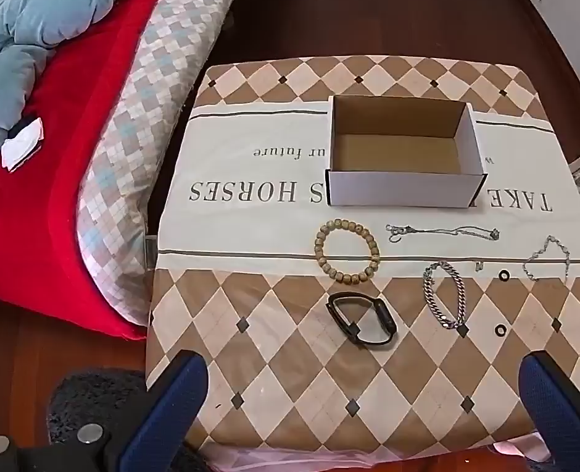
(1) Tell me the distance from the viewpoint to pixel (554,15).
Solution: 109.8cm
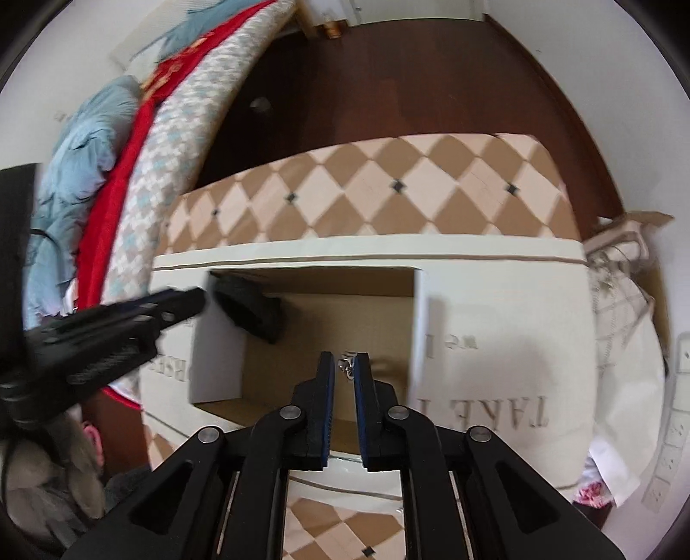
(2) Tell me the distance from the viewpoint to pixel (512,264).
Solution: 20.4cm
